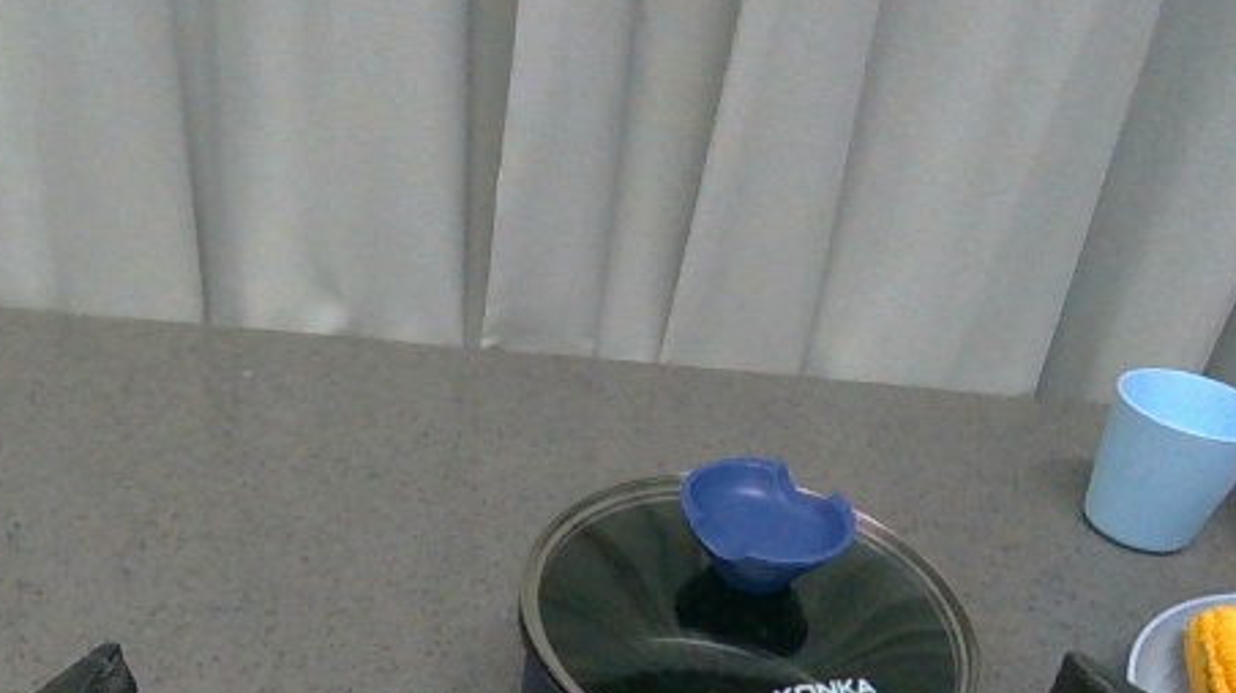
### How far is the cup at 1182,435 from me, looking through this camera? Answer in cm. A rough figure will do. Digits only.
56

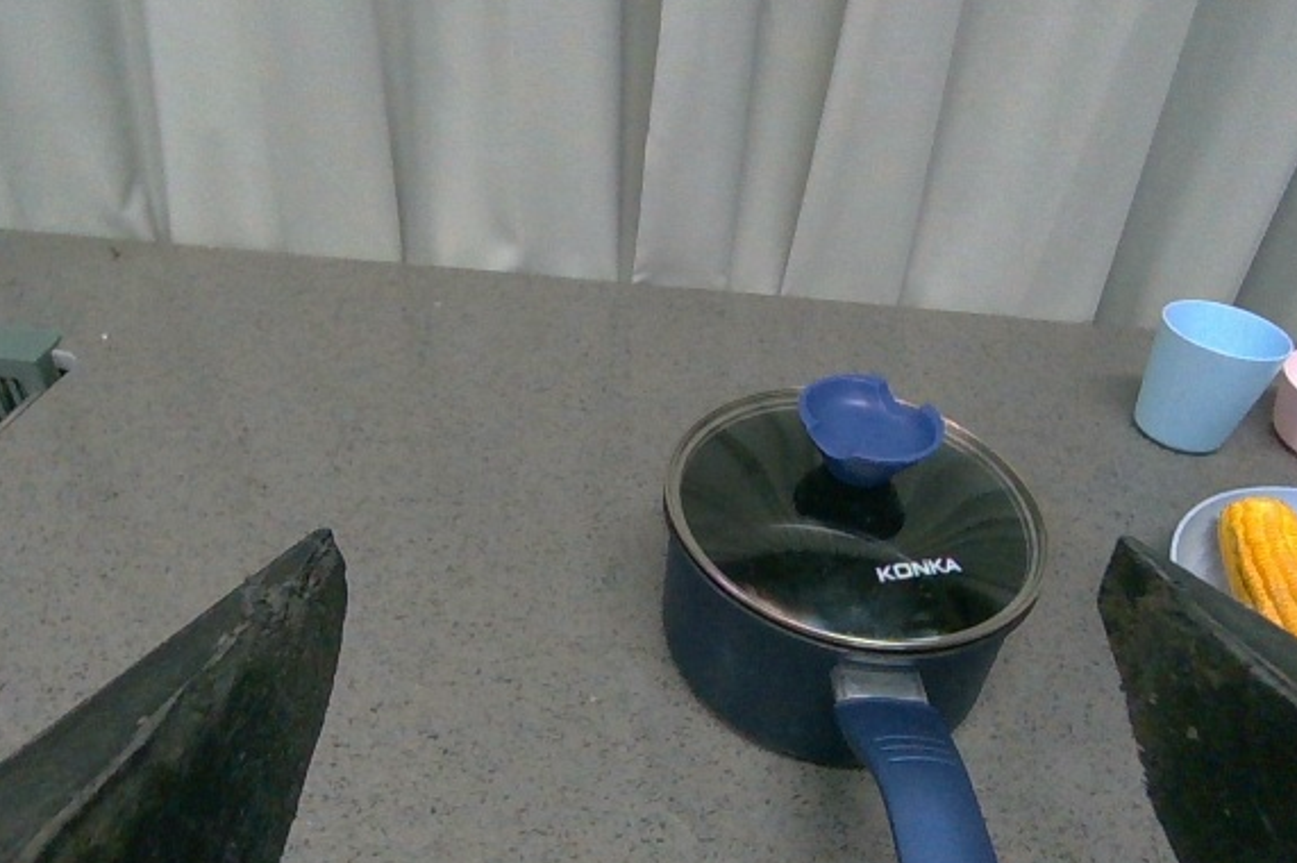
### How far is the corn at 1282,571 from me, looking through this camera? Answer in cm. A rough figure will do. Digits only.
45

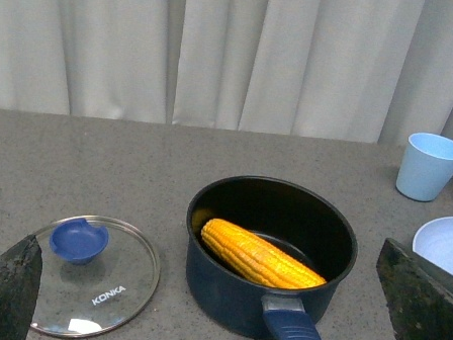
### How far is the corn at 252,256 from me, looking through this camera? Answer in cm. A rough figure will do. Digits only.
40

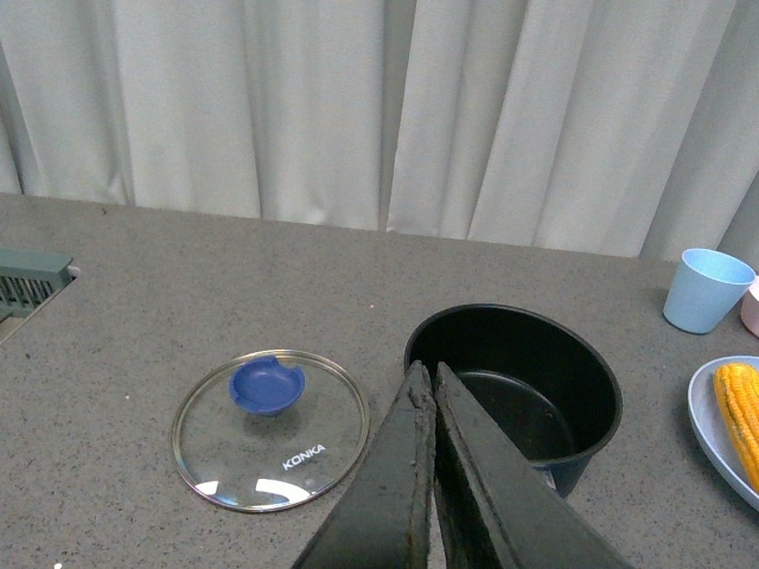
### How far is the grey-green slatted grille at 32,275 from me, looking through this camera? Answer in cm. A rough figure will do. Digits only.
59

